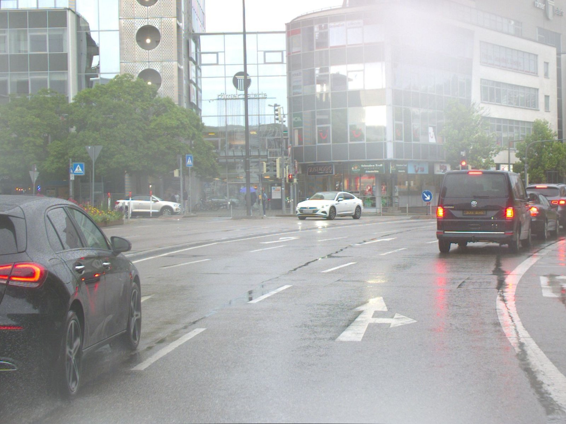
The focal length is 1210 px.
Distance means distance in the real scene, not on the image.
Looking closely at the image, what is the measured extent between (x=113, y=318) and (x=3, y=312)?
0.70 m

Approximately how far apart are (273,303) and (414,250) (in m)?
11.9

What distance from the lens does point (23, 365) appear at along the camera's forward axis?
24.3ft

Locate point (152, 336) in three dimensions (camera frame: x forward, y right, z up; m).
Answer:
(11.71, -1.26, -1.20)

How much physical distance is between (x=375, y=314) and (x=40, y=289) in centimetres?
658

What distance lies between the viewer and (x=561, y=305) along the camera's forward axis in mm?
14846

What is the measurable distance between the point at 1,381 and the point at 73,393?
0.45 m

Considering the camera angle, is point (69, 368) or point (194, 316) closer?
point (69, 368)

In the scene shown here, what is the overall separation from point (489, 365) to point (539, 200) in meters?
21.3

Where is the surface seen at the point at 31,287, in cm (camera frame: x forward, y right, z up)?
(767, -159, -48)

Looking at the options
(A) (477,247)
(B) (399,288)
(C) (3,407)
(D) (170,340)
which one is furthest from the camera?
(A) (477,247)

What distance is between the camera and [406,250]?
26.5 meters

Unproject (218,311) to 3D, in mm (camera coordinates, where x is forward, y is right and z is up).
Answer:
(14023, -753, -1150)

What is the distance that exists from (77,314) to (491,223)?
20196 mm

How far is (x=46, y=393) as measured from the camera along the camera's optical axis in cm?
750

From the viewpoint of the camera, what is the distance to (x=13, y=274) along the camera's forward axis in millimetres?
7594

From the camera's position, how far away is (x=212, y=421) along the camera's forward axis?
25.0 feet

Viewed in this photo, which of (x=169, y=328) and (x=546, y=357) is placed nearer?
(x=546, y=357)

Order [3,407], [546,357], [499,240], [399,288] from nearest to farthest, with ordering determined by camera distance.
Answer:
[3,407]
[546,357]
[399,288]
[499,240]

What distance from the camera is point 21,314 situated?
750 cm

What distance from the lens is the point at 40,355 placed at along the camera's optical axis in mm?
7574

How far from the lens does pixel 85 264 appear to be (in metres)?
7.75

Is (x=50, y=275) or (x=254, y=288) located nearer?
(x=50, y=275)
